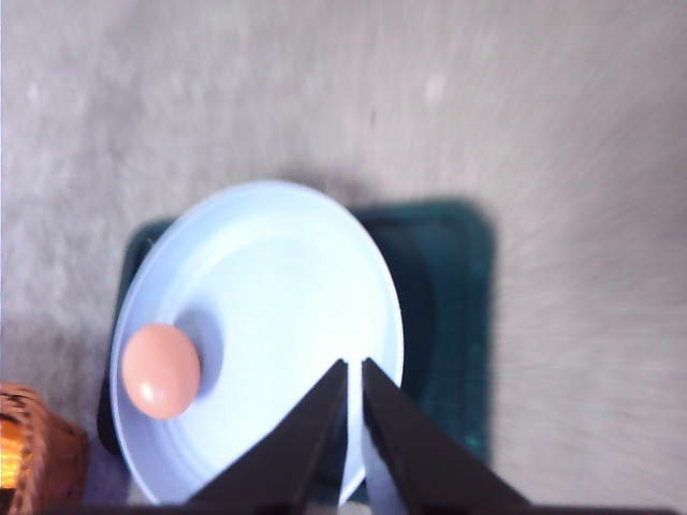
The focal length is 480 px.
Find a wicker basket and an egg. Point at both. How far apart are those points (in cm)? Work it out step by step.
Wicker basket: pixel (50, 477), depth ≈ 29.6 cm
Egg: pixel (161, 362), depth ≈ 28.4 cm
Difference across the image ≈ 10.4 cm
Depth difference = 29.6 - 28.4 = 1.2 cm
Straight-line distance = sqrt(difference across the image^2 + depth difference^2) = sqrt(10.4^2 + 1.2^2) = 10.5 cm
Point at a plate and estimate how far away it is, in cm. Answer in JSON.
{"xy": [275, 281], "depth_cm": 29.8}
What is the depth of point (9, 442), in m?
0.313
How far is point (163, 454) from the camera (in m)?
0.296
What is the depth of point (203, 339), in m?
0.314
